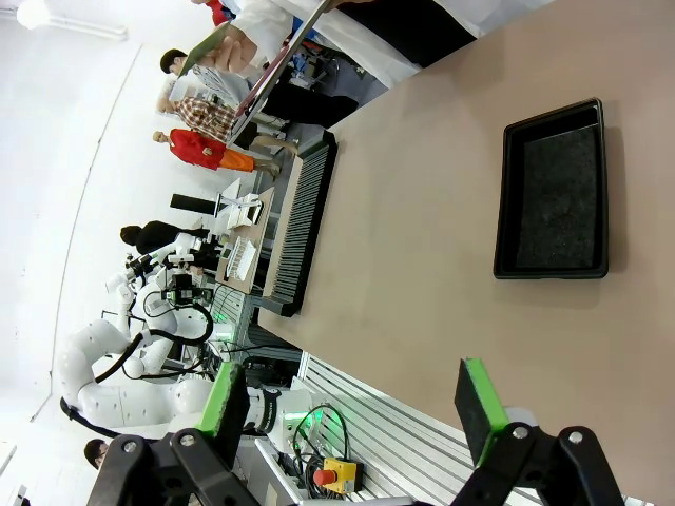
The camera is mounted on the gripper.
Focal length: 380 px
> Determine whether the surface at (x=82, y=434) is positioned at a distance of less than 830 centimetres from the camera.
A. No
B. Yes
B
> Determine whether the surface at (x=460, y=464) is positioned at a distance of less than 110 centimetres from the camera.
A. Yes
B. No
A
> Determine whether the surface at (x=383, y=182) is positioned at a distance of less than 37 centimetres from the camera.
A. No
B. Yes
A
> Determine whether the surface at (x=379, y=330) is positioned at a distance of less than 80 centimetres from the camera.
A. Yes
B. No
A
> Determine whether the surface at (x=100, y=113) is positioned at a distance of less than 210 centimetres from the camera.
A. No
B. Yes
A
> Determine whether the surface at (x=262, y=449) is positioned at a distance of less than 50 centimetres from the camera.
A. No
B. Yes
A
